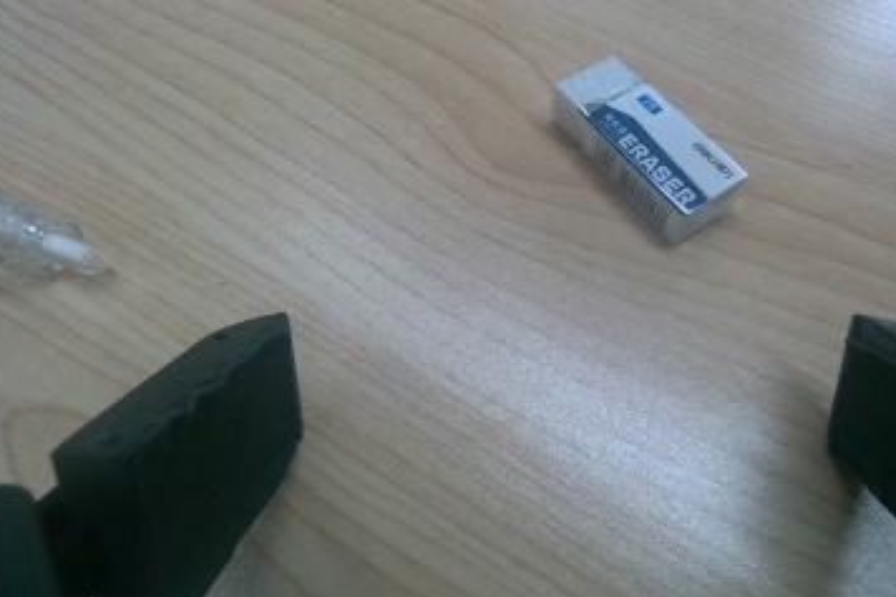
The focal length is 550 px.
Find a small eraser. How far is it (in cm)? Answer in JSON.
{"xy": [678, 175], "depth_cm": 10.9}
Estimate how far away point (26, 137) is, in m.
0.128
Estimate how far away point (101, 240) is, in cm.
11.5
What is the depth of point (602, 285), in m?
0.110
